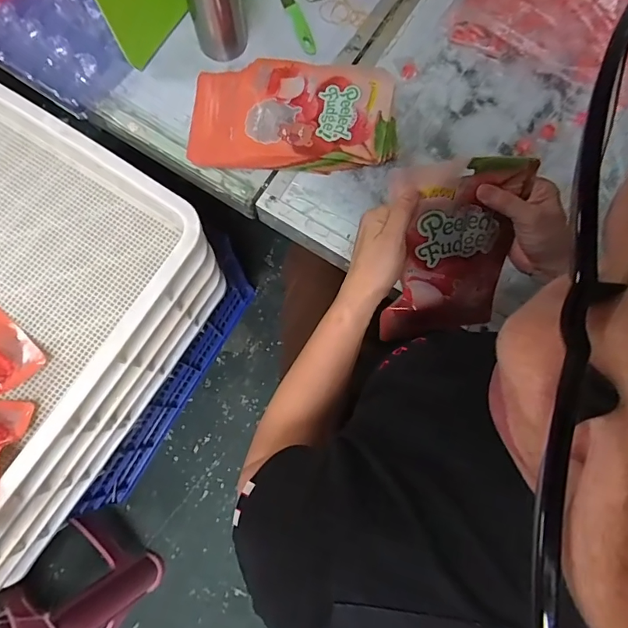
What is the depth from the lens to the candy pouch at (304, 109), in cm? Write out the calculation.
Opposite edges: (191, 115), (395, 126)
Real size parallel to the image plane ≈ 31.5 cm
Apparent size = √((395 - 191)² + (126 - 115)²) = 204 px
Focal length ≈ 440 px
Depth = focal length · real size / apparent size = 440 · 31.5 / 204 = 67.9 cm
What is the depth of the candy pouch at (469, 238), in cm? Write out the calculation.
Opposite edges: (537, 159), (382, 340)
Real size parallel to the image plane ≈ 26.4 cm
Apparent size = √((537 - 382)² + (340 - 159)²) = 238 px
Depth = focal length · real size / apparent size = 440 · 26.4 / 238 = 48.8 cm
